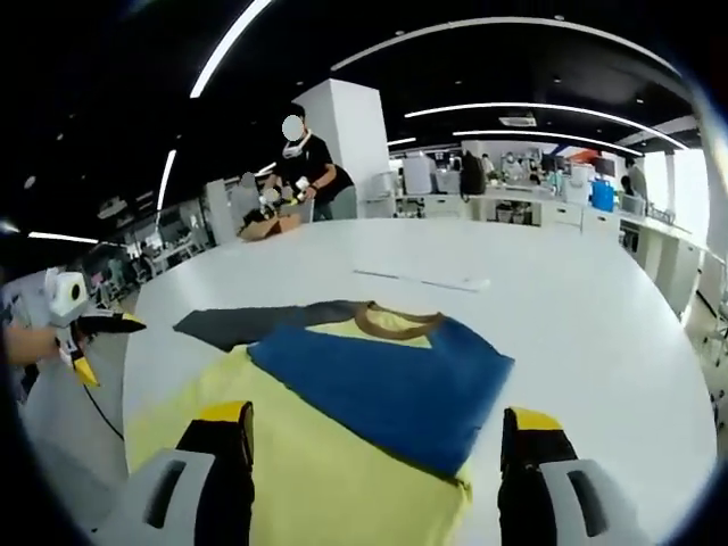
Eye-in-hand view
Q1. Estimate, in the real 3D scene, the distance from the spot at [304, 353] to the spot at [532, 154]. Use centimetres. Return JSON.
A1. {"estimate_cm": 639}

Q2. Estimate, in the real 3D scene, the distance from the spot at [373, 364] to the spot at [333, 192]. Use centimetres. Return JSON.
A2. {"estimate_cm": 166}

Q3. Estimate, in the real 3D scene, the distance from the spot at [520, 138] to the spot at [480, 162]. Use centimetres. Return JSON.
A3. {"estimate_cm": 440}

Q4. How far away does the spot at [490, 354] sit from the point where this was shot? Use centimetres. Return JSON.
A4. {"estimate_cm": 25}

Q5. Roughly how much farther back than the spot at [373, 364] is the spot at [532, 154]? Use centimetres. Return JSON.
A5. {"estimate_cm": 380}

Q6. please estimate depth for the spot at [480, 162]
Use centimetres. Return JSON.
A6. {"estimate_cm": 185}

